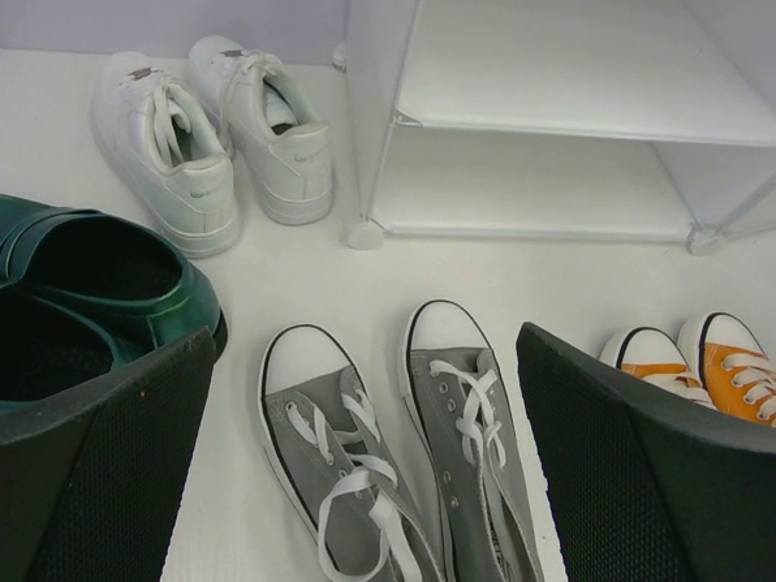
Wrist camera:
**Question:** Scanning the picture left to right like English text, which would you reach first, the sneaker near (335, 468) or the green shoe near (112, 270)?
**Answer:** The green shoe.

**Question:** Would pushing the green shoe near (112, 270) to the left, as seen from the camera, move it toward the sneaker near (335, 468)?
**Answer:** No.

